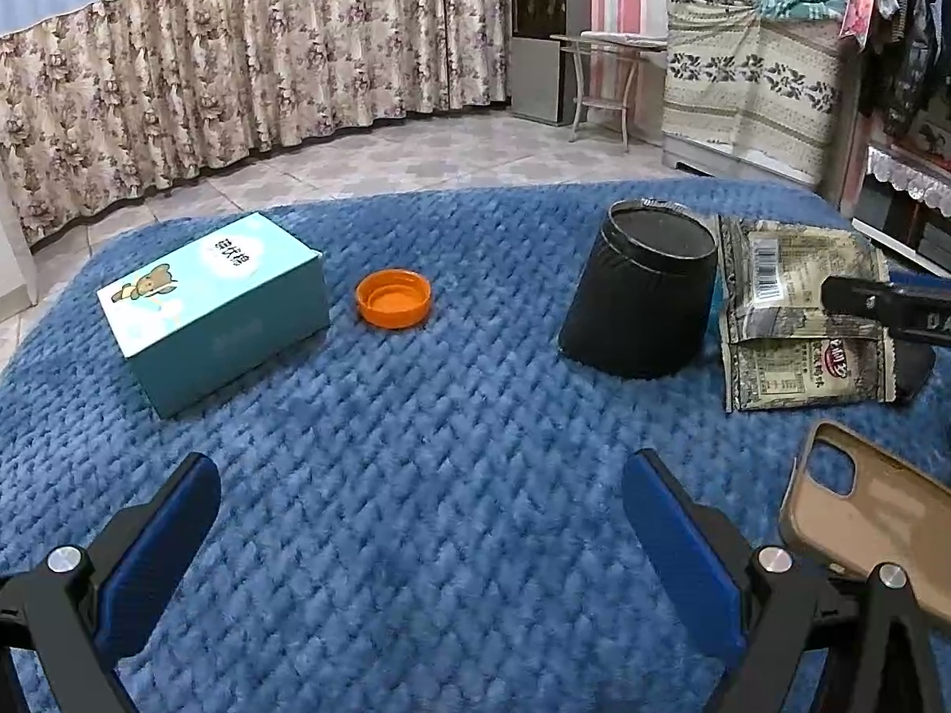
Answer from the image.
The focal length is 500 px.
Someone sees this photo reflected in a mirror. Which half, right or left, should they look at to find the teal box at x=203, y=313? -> right
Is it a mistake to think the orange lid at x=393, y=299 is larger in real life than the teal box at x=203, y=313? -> yes
